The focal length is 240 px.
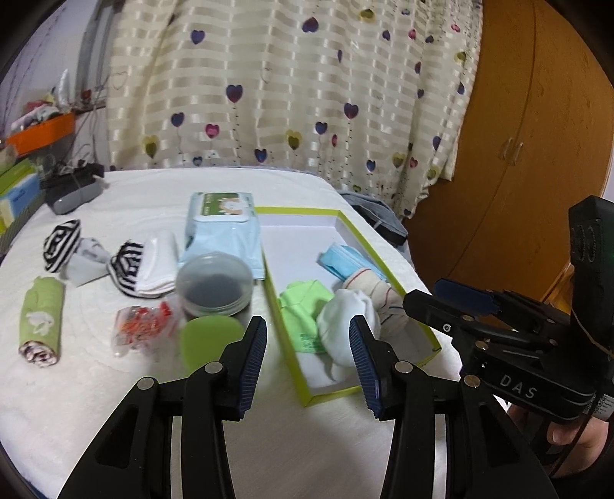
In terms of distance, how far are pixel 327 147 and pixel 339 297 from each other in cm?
74.4

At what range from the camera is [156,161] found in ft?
1.860

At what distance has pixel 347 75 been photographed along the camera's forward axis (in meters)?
0.647

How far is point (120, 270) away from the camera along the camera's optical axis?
0.198 meters

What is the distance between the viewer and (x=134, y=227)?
11.90 inches

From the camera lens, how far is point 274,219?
1.202 ft

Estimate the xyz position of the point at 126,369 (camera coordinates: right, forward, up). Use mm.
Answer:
(-165, 152, -99)

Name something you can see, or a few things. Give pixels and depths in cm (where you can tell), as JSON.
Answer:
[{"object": "white towel-covered table", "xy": [115, 384]}, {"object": "crumpled white sock", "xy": [345, 315]}, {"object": "crinkly red-and-white wrapper", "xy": [139, 328], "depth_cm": 16.4}, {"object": "white folded cloth", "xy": [159, 264], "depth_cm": 20.9}, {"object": "clear round plastic jar", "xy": [215, 283]}, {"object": "pale blue face mask", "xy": [345, 260], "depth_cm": 29.5}]

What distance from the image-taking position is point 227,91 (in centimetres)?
57.2

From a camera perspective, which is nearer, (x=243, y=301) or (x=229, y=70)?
(x=243, y=301)

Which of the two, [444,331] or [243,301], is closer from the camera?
[444,331]

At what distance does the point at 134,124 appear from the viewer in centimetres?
45.1

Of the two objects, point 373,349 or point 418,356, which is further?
point 418,356

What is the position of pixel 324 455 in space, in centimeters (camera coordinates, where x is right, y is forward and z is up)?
(1.4, 14.1, -15.6)

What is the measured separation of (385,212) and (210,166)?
25.19 inches

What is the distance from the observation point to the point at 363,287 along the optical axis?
24.3cm

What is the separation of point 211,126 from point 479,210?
1.034m

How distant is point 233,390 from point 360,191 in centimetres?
100.4
